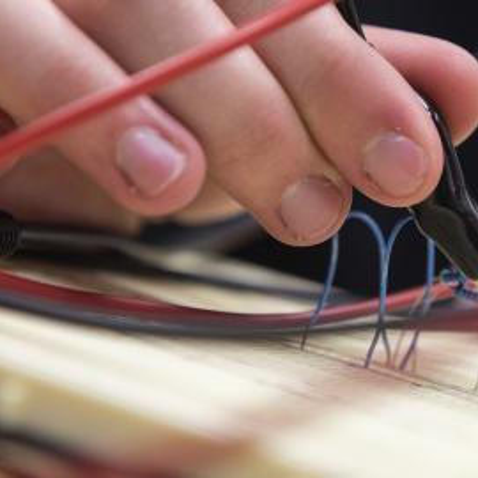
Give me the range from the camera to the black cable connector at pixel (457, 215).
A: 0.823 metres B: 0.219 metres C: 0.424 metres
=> B
